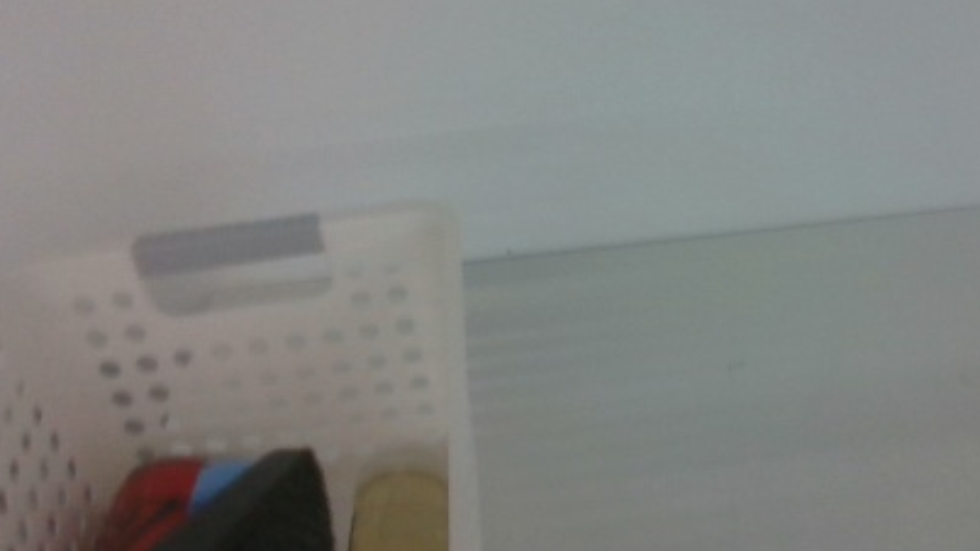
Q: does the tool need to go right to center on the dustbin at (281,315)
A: Nope.
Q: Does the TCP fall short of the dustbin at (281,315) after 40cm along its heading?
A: Nope.
